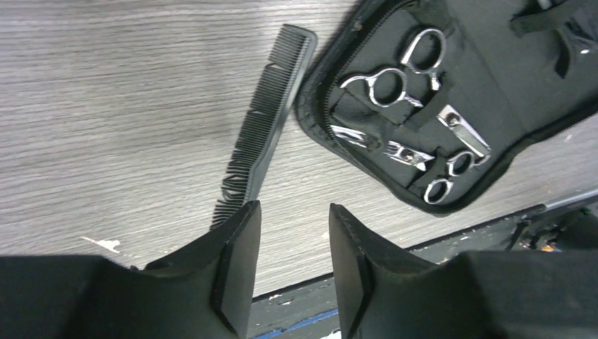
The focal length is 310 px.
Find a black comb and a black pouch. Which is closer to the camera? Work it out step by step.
Black comb: pixel (293, 49), depth ≈ 16.2 cm
Black pouch: pixel (515, 99), depth ≈ 23.4 cm
Comparison: 16.2 < 23.4
Answer: black comb
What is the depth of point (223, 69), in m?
0.154
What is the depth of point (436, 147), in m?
0.238
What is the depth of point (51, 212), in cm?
16.2
